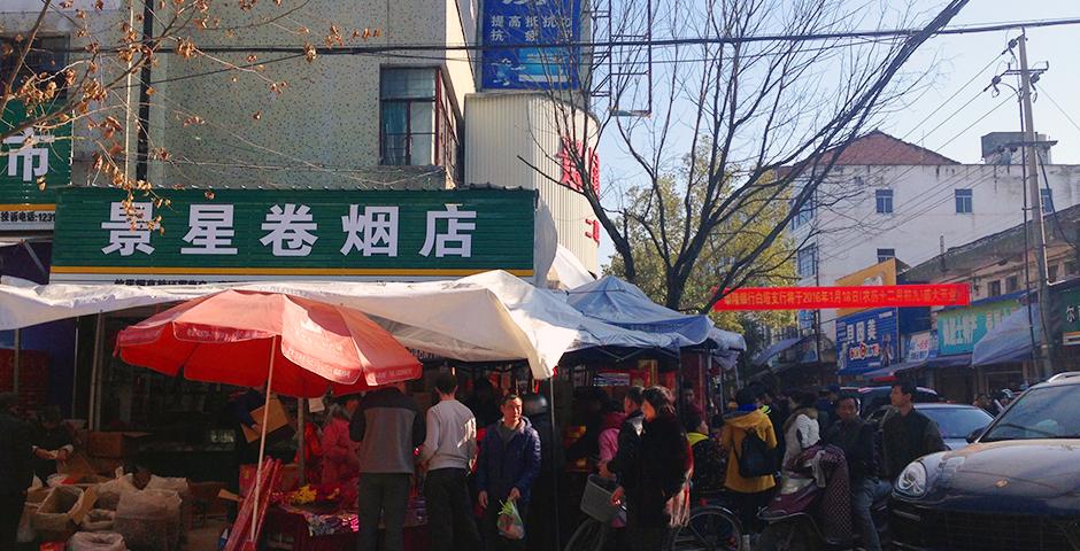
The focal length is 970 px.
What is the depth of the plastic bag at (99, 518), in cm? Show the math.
Edge pixels: (80, 522), (114, 522)
Actual span ~ 31.9 cm
Span in the image = 114 - 80 = 34 px
Distance from the camera = focal length * actual span / span in the image = 970 * 31.9 / 34 = 910.1 cm
